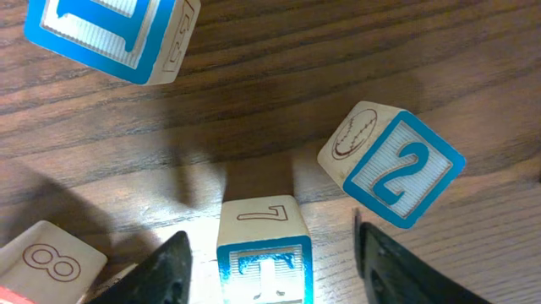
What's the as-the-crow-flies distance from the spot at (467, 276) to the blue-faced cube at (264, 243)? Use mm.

About 121 mm.

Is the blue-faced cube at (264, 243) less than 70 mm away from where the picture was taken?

Nope.

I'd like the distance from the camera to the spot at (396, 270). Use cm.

About 6.8 cm.

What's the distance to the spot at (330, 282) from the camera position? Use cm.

About 13.0 cm.

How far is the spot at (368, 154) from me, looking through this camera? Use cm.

About 8.0 cm.

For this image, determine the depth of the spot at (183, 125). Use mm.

About 104 mm.

